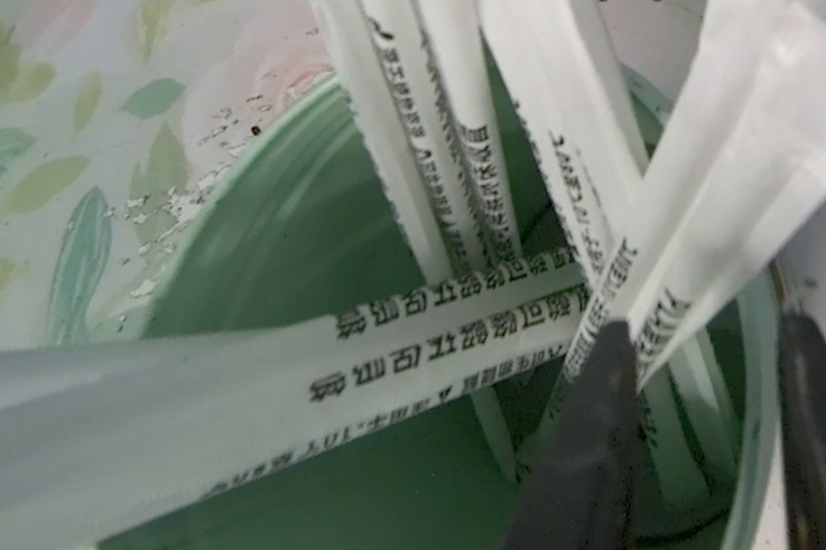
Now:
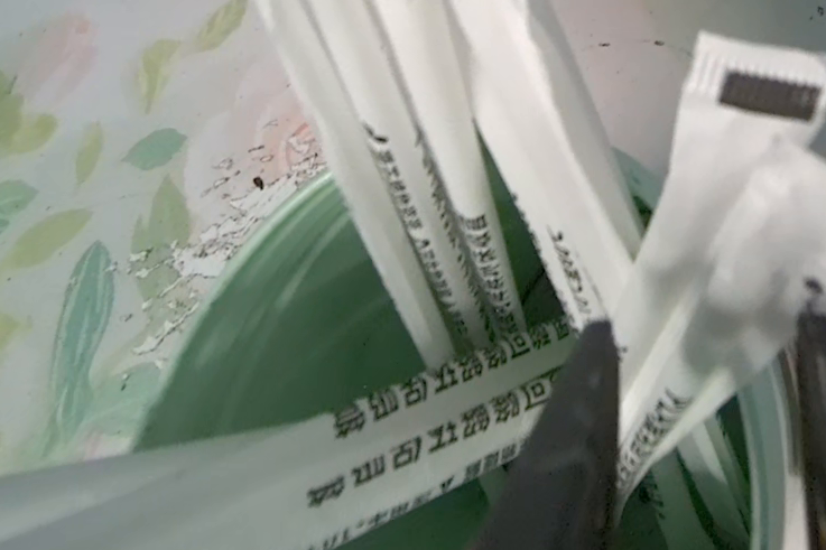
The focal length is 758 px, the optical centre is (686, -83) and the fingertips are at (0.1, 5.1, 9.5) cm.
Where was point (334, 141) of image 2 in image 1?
[340, 38]
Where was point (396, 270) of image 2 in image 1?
[398, 180]
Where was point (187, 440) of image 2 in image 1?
[190, 334]
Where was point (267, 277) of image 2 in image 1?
[268, 187]
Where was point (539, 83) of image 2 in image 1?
out of view
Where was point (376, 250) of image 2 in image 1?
[379, 156]
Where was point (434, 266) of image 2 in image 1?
[435, 180]
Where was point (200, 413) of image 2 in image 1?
[200, 318]
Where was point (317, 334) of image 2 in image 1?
[318, 251]
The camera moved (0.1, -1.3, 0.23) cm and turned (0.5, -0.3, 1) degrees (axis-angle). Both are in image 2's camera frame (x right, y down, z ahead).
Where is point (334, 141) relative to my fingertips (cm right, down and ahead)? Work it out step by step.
In image 1: (340, 38)
Lens distortion: small
Without the rotation = (340, 38) rotated by (-0.5, 0.3, -1) degrees = (346, 50)
Shift in y = 50 - 141 = -91 px
Pixels from centre = 50 - (-83) = 133 px
Depth = (focal length * move down - pixels from centre * move ahead) / shift = (758 * (-1.3) - 133 * 0.23) / (-91) = (-985.4 - 30.59) / (-91) = -1015.99 / (-91) = 11.2 cm
Right of the camera: about -5.2 cm
Down from the camera: about 3.1 cm
From the fingertips = (right, down, depth) - fingertips = (-5.2, 3.1, 11.2) - (0.1, 5.1, 9.5) = (-5.3, -2.0, 1.7) cm
Is that point where the fingertips would close? no
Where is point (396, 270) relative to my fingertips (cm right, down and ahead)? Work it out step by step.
In image 1: (398, 180)
Lens distortion: small
Without the rotation = (398, 180) rotated by (-0.5, 0.3, -1) degrees = (406, 192)
Shift in y = 192 - 270 = -78 px
Pixels from centre = 192 - (-83) = 275 px
Depth = (focal length * move down - pixels from centre * move ahead) / shift = (758 * (-1.3) - 275 * 0.23) / (-78) = (-985.4 - 63.25) / (-78) = -1048.65 / (-78) = 13.4 cm
Right of the camera: about -5.2 cm
Down from the camera: about 5.9 cm
From the fingertips = (right, down, depth) - fingertips = (-5.2, 5.9, 13.4) - (0.1, 5.1, 9.5) = (-5.3, 0.8, 3.9) cm
Is that point where the fingertips would close? no
